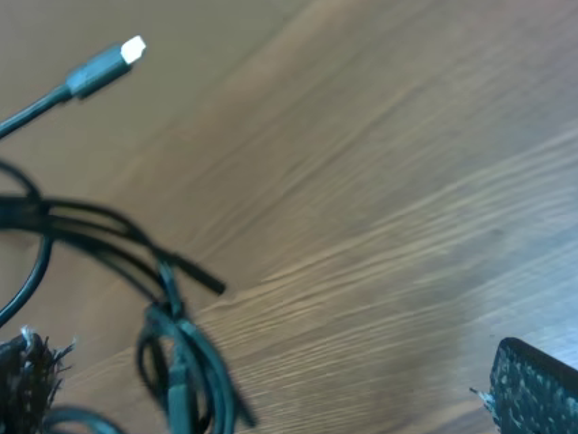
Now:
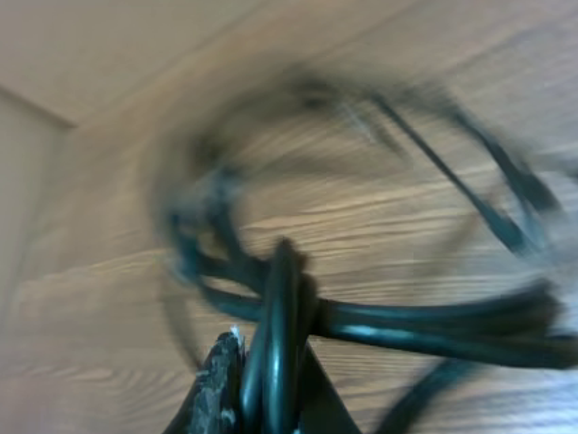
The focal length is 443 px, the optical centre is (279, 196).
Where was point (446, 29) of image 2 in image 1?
[355, 95]
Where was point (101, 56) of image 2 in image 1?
[53, 171]
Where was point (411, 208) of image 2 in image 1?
[356, 258]
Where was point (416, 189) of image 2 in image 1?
[357, 239]
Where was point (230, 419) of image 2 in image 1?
on the gripper
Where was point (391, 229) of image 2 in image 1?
[342, 280]
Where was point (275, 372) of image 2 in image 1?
on the gripper
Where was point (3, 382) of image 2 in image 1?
out of view
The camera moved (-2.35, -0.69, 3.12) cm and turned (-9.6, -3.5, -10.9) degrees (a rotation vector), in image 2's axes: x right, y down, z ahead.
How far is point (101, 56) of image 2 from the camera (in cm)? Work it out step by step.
In image 1: (53, 171)
Lens distortion: small
Corrected for the turn = (53, 171) rotated by (9.6, 3.5, 10.9) degrees = (95, 57)
Parallax in x = 95 - 101 = -6 px, too small to triangulate
Depth by eye ≈ 83.9 cm
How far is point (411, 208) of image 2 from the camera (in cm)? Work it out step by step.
In image 1: (356, 258)
Lens distortion: small
Corrected for the turn = (356, 258) rotated by (9.6, 3.5, 10.9) degrees = (377, 200)
Parallax in x = 377 - 411 = -34 px
Pixels from centre = 377 - 279 = 98 px
Depth = (focal length * move right - pixels from centre * move ahead) / parallax = (443 * (-2.35) - 98 * 3.12) / (-34) = (-1041.05 - 305.76) / (-34) = -1346.81 / (-34) = 39.6 cm
